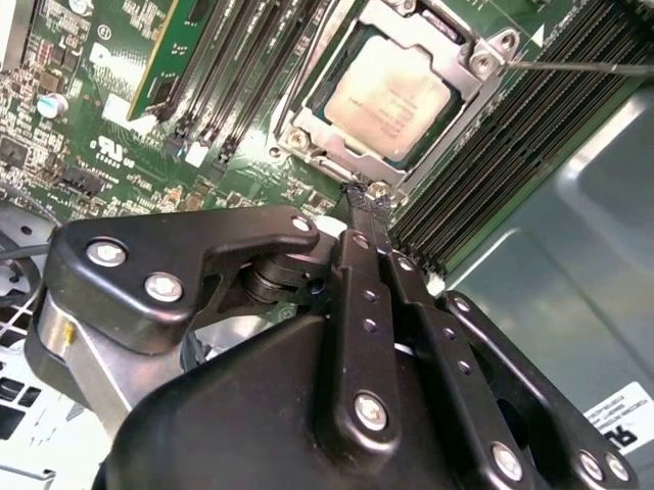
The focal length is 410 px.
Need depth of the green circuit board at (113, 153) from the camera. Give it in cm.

About 18.8 cm

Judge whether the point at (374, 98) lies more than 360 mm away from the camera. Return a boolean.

False

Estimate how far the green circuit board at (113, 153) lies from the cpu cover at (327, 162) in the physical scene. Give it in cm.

About 10.0 cm

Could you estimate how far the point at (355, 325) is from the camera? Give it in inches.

About 3.2 in

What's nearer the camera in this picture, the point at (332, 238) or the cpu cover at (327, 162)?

The point at (332, 238)

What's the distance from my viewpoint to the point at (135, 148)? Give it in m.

About 0.187 m

